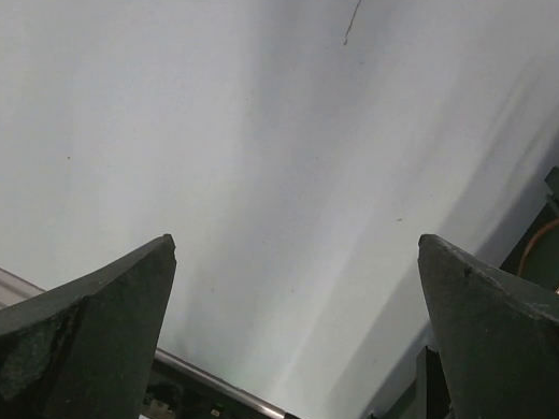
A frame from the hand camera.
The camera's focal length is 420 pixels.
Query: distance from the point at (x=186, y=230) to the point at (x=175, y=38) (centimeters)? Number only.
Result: 13.9
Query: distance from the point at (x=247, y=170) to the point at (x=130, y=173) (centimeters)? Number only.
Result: 9.5
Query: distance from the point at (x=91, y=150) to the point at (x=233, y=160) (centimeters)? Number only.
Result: 11.5
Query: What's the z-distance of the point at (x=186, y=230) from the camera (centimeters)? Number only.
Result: 32.6
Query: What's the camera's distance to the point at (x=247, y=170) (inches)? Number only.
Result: 11.4
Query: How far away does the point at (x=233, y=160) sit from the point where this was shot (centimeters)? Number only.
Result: 28.9
